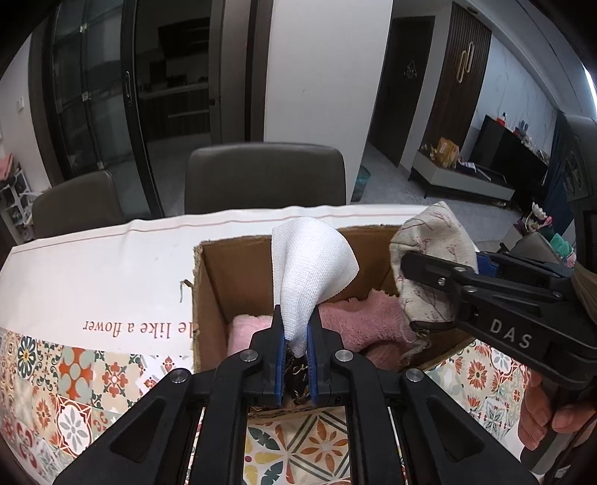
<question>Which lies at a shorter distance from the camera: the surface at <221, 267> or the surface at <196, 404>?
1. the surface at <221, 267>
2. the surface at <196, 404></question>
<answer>2</answer>
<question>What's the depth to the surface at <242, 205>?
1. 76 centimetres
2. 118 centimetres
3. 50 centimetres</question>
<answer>3</answer>
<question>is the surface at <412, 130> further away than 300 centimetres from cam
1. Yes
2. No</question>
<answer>2</answer>
